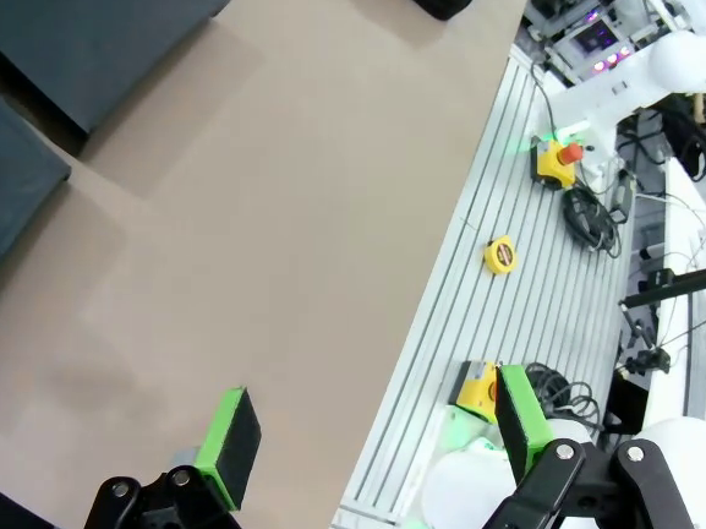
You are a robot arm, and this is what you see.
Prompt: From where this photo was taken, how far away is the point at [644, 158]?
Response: 262.8cm

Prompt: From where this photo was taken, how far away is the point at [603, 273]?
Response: 89.0cm

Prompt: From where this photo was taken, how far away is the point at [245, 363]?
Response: 38.5cm

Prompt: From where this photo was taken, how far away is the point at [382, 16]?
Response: 55.5cm

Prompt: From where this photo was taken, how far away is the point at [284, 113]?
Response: 45.4cm

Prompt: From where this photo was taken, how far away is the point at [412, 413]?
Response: 61.0cm

